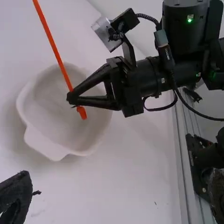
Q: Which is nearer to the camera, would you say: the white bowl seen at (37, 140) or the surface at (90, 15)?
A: The white bowl seen at (37, 140).
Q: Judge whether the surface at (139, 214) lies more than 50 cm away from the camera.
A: No.
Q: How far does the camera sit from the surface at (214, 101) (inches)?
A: 37.2 in.
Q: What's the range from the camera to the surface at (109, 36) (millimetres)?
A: 235 mm.
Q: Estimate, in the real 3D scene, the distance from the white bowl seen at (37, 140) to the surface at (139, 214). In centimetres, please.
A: 22.2 cm.
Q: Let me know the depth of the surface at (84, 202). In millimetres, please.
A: 270 mm.
